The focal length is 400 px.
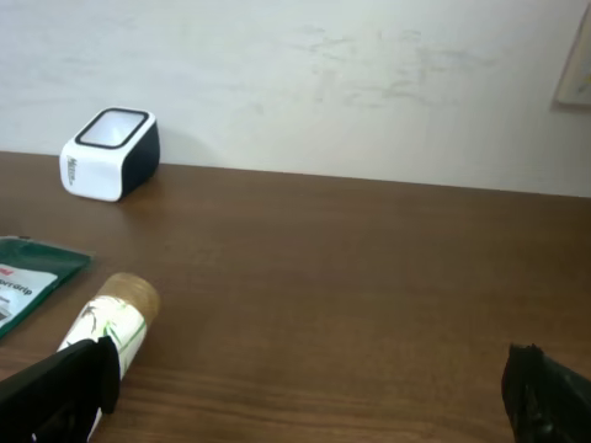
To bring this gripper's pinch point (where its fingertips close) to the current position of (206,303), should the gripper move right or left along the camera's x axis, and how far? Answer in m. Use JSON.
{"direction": "left", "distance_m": 0.081}

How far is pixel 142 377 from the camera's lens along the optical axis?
0.949 ft

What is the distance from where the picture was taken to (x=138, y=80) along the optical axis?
1.895 ft

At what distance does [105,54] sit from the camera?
56.3cm

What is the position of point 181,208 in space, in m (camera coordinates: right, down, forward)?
(-0.146, -0.017, 0.515)

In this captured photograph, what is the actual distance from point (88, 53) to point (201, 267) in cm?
38.1

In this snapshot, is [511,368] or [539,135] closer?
[511,368]

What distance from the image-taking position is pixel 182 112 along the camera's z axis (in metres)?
0.597

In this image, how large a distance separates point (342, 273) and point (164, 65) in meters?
0.392

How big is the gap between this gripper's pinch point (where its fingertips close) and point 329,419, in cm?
20.1

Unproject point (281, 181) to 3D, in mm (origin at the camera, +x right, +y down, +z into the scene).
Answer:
(-21, -60, 605)

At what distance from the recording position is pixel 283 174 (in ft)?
2.064

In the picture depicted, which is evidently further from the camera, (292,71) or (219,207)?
(292,71)

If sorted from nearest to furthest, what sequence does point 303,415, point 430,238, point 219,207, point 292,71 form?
1. point 303,415
2. point 430,238
3. point 219,207
4. point 292,71

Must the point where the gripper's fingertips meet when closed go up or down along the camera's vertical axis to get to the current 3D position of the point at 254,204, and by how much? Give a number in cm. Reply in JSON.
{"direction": "up", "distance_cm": 5.7}

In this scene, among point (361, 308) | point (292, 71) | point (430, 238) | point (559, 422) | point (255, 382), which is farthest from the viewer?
point (292, 71)

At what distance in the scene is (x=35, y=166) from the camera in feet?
1.961

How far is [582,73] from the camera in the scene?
527 millimetres

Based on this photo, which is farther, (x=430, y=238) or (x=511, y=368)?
(x=430, y=238)

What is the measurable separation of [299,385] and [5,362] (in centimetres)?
21.8

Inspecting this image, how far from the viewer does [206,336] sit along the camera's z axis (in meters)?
0.327

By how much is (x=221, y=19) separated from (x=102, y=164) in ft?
0.806

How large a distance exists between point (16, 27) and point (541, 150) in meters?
0.772

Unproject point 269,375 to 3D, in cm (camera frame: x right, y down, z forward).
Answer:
(-1.9, 11.4, 29.6)

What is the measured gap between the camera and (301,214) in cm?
51.6

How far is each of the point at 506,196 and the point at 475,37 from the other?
9.30 inches

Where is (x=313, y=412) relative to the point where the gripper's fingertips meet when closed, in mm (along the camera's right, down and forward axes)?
(12, 96, 177)
